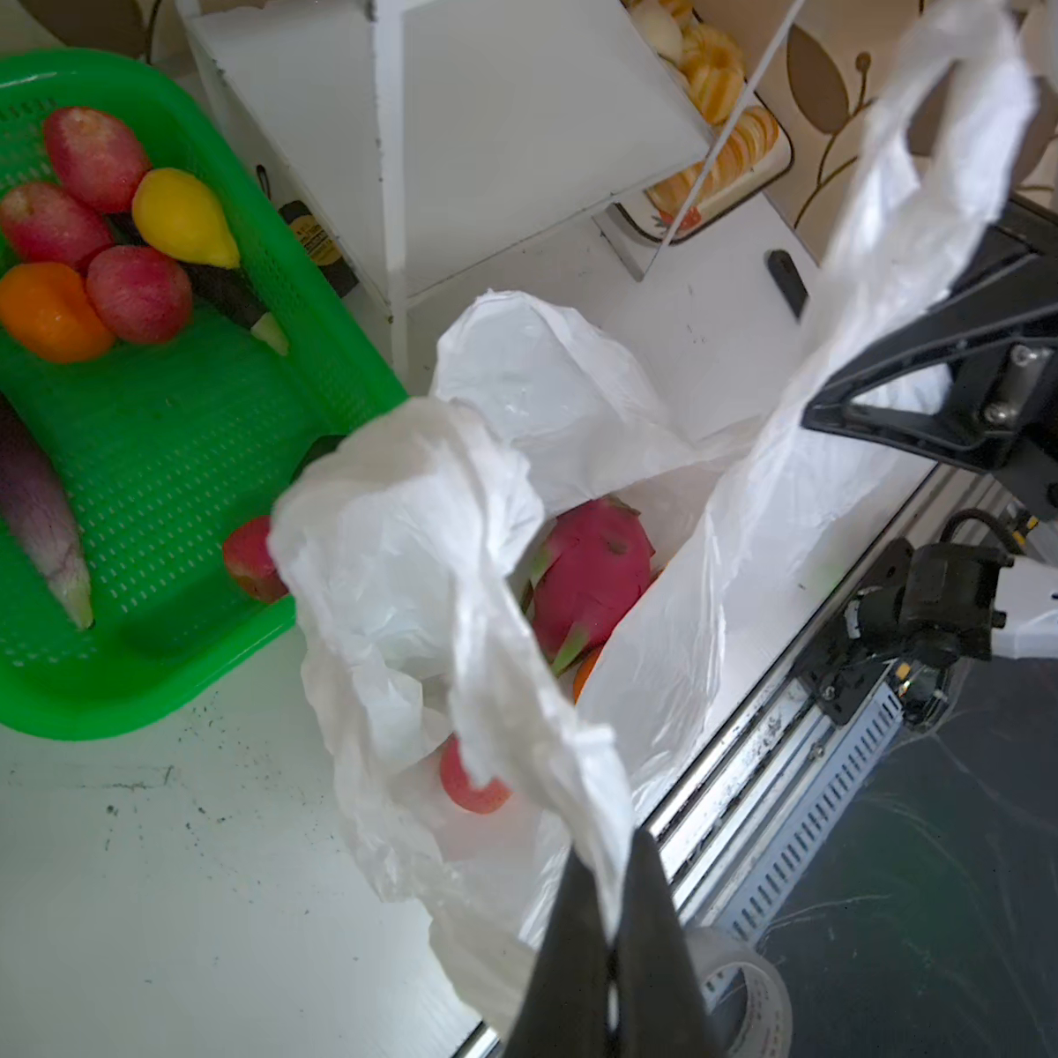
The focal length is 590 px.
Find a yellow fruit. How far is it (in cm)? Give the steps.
Location: (179, 214)
Endpoints: (172, 257), (207, 187)
Size in the image = √((207 - 172)² + (257 - 187)²) = 78 px
Real size ≈ 5.0 cm
Depth = focal length × real size / size in the image = 590 × 5.0 / 78 = 37.8 cm
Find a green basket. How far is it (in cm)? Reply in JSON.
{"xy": [173, 431], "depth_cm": 43.3}
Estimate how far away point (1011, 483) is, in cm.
20.6
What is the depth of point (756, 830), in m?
0.508
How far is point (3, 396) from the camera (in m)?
0.381
